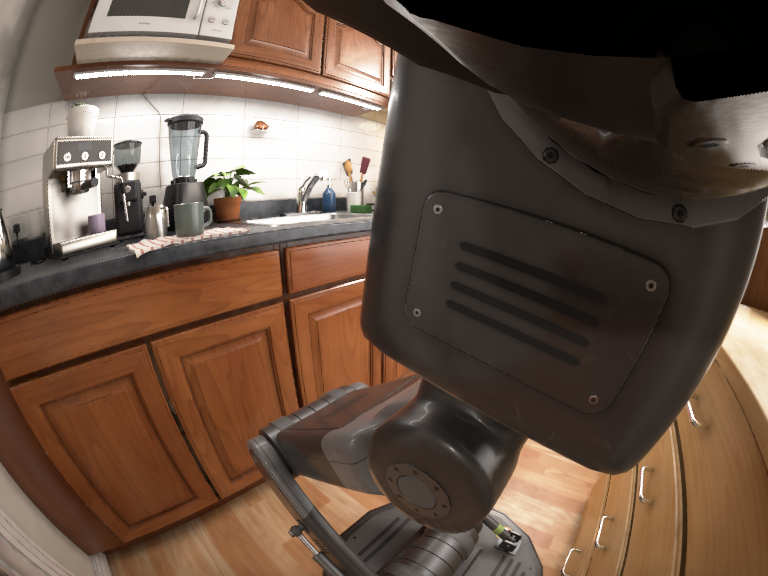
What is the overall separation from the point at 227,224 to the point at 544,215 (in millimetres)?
1084

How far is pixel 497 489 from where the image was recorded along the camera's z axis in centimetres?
16.0

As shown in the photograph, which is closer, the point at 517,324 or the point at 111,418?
the point at 517,324

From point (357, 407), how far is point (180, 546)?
3.102 ft

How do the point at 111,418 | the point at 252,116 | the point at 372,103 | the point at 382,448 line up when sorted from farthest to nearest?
the point at 372,103 > the point at 252,116 > the point at 111,418 > the point at 382,448

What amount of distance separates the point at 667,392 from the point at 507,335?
67 millimetres

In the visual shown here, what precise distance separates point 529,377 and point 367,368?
1.052 meters

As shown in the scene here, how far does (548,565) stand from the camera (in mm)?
524

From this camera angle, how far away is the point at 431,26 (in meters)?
0.013

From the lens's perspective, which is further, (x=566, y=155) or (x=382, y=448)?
(x=382, y=448)

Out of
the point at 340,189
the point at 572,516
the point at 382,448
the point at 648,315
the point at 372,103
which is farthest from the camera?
the point at 340,189

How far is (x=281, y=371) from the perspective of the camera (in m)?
0.789

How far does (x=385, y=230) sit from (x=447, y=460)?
150 mm

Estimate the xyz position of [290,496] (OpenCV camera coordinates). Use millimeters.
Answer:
(-157, 350, 391)

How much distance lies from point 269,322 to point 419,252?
698mm

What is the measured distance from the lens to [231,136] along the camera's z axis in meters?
1.045

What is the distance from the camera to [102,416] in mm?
396

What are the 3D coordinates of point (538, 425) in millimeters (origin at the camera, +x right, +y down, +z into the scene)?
(63, 56, 99)

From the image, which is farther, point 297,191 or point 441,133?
point 297,191

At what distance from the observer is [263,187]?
4.050ft

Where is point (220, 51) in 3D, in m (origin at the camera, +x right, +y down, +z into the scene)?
(-0.508, -0.735, 0.604)

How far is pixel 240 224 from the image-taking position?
909mm

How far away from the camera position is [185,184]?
0.785 meters
